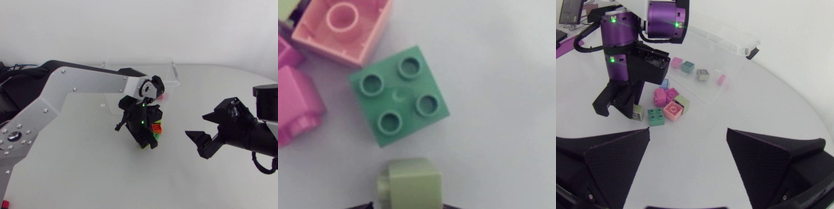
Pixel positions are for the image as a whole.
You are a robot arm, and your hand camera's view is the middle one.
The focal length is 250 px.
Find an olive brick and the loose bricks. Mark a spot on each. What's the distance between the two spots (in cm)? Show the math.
Olive brick: at (413, 188), depth ≈ 8.5 cm
Loose bricks: at (281, 106), depth ≈ 8.2 cm
Offset across the image ≈ 5.5 cm
Depth offset = 8.5 − 8.2 = 0.3 cm
Straight-line distance = √(offset across the image² + depth offset²) = √(5.5² + 0.3²) = 5.5 cm
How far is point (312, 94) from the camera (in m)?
0.099
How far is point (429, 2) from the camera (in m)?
0.111
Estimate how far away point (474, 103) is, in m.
0.119
